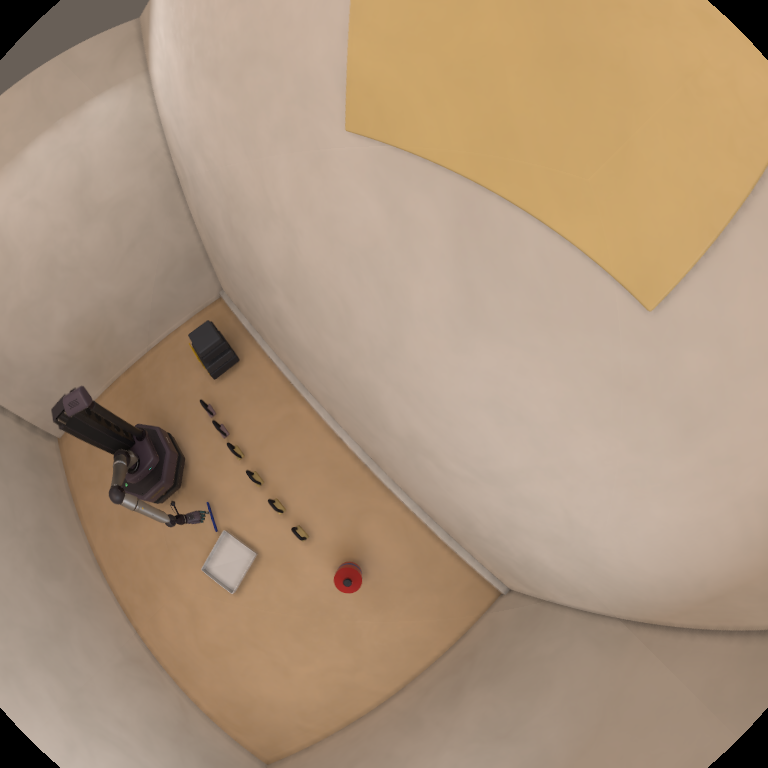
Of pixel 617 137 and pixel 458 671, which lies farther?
pixel 458 671

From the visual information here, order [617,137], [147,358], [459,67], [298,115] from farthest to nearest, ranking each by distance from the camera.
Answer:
1. [147,358]
2. [298,115]
3. [459,67]
4. [617,137]

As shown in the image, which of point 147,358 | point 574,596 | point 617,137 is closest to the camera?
point 617,137

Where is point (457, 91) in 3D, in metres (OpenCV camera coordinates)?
(0.081, -0.323, 0.215)

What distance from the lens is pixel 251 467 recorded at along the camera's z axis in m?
1.814

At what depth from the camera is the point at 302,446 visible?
1912 millimetres

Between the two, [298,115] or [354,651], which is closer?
[298,115]

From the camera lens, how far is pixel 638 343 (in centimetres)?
26.2

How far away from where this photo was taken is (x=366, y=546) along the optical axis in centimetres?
166.0

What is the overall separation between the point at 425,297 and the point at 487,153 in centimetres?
28.9

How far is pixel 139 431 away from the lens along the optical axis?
1.425 m

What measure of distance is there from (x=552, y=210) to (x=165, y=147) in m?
2.201

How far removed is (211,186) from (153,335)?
171.9 centimetres

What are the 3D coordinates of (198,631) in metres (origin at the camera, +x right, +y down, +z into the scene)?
(-1.221, 1.630, 1.245)

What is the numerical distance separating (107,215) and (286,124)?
1.789 m

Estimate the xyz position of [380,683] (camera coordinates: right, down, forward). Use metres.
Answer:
(-0.022, 1.870, 1.228)

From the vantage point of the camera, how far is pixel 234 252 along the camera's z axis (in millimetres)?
1326

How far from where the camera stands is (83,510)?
4.710 feet

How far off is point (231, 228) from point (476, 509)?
5.127 ft

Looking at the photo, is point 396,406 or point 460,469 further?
point 396,406

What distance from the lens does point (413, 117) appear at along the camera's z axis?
277 millimetres

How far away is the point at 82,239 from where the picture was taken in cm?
107.3

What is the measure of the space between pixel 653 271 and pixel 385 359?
2.182ft
